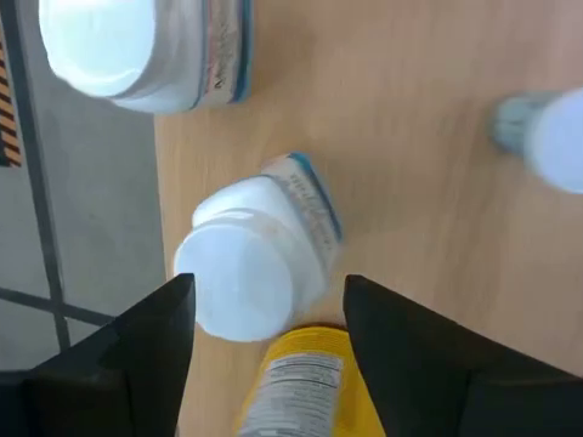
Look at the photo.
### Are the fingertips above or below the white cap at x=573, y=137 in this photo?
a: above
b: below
b

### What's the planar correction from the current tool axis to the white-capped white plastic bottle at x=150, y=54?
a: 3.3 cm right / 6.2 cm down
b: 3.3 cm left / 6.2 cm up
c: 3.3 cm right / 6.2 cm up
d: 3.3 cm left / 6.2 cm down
b

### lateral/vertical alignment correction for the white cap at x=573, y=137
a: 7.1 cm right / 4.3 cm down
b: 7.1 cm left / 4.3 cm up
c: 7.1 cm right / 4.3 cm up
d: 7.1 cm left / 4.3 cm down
c

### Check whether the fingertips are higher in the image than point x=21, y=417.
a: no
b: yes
b

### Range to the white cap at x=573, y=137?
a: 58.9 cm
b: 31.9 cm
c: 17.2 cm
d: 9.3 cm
d

